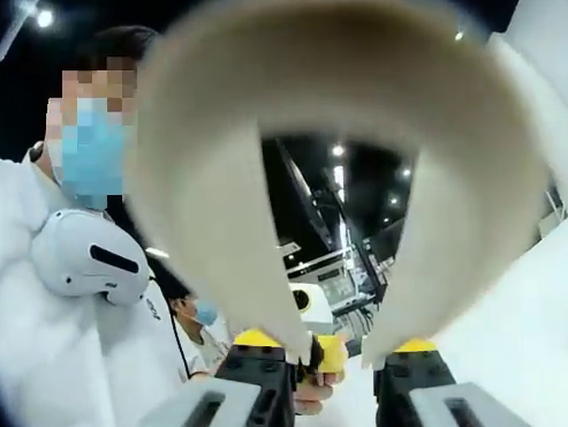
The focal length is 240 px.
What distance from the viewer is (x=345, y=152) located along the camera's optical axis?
324.7 centimetres

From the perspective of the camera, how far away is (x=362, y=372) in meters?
0.378

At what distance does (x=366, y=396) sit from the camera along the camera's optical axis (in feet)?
0.868

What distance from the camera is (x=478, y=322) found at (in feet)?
0.996

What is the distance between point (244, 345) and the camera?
8.4 centimetres

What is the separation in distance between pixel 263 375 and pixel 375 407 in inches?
10.75

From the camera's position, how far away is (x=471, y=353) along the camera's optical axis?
0.717ft

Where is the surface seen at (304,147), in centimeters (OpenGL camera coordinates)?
(26.8, 91.1, -324.4)

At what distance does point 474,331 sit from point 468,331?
0.060 feet

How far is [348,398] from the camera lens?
281 millimetres

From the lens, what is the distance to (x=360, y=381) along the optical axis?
33.5 centimetres

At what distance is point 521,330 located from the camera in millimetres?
175

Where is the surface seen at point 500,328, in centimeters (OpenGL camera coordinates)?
(31.9, -18.1, -22.6)

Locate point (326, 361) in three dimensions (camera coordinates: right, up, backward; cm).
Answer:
(2.3, -9.4, -13.1)
